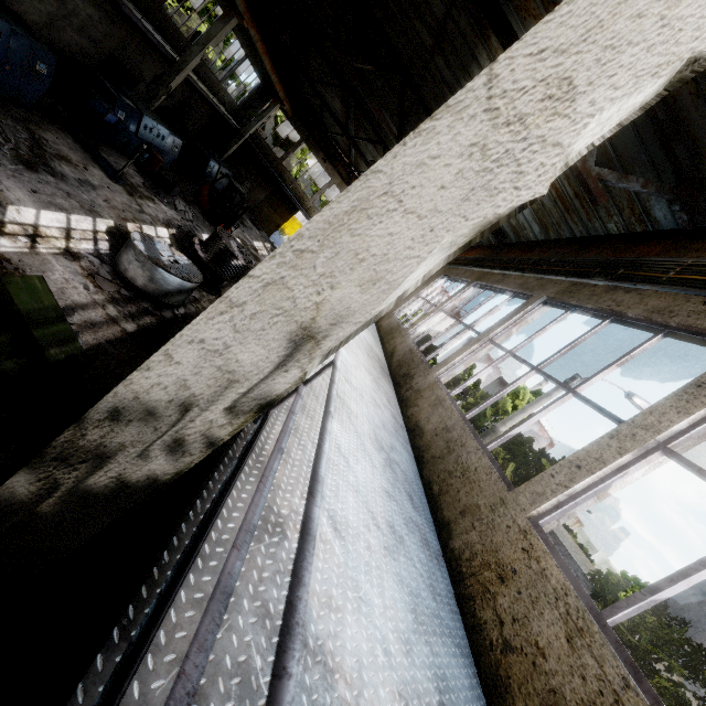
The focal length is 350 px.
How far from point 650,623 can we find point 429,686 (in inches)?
732

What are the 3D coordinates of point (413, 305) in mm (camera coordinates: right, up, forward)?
(2408, 1922, 14141)

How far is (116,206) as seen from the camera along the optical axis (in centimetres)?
1158

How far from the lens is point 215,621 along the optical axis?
0.77 m

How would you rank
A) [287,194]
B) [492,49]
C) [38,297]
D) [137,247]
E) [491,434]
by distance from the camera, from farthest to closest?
[287,194]
[491,434]
[137,247]
[492,49]
[38,297]

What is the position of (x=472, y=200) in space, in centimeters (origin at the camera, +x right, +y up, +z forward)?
(44, 56, 129)

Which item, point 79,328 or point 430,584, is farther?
point 79,328

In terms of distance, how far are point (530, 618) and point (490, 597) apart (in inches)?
14.3

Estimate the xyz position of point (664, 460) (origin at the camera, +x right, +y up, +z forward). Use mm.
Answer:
(2811, -970, 3184)

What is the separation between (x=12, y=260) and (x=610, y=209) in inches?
450

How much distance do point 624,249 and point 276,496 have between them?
7.23 metres

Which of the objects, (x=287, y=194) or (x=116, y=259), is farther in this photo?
(x=287, y=194)

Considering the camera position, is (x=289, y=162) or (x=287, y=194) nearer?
(x=287, y=194)

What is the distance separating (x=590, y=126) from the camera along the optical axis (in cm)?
131

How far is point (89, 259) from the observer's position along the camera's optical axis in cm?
870

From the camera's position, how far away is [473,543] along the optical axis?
3.47m

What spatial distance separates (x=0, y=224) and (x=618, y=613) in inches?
429

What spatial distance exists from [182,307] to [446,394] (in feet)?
27.3

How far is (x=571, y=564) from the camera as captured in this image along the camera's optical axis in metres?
23.4

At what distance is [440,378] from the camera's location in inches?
285

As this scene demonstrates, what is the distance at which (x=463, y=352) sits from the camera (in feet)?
23.6

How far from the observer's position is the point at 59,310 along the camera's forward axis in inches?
236

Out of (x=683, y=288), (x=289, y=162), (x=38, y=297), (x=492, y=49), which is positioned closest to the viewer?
(x=683, y=288)
